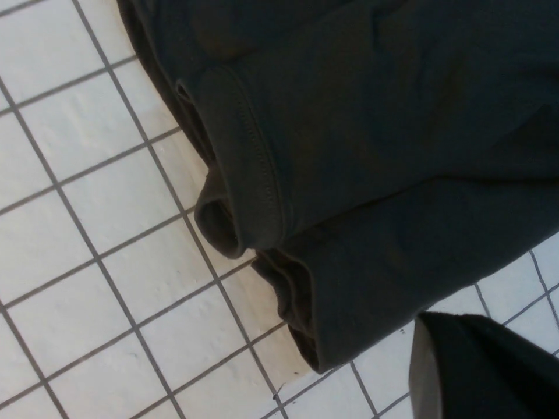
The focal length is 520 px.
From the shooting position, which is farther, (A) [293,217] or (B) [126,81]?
(B) [126,81]

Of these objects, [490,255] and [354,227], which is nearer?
[354,227]

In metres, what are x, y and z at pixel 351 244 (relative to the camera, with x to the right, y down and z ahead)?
(0.034, 0.016, 0.247)

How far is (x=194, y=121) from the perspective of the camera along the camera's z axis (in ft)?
0.839

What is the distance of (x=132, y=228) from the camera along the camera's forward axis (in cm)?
25.8

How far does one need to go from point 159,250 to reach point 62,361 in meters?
0.069

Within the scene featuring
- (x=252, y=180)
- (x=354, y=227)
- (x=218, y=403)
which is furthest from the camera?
(x=218, y=403)

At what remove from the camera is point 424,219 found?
269 millimetres

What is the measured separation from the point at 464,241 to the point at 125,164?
0.178 metres

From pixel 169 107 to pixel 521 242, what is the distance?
20.2 cm

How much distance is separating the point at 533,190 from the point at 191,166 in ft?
0.623

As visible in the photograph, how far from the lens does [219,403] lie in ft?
0.905

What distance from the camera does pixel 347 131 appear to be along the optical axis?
0.242m

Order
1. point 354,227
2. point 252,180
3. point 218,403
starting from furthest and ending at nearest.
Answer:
point 218,403 → point 354,227 → point 252,180

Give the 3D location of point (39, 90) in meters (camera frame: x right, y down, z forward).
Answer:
(-0.110, -0.055, 0.239)

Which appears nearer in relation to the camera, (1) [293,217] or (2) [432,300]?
(1) [293,217]

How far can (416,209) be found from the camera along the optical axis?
269mm

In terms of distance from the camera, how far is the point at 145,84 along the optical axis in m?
0.257

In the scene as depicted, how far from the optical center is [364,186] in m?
0.239

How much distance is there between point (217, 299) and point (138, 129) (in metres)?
0.096

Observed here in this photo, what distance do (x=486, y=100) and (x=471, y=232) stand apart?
0.068 m

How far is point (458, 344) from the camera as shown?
0.101 meters

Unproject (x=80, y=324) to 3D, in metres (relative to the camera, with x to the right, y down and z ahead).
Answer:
(-0.096, 0.056, 0.250)
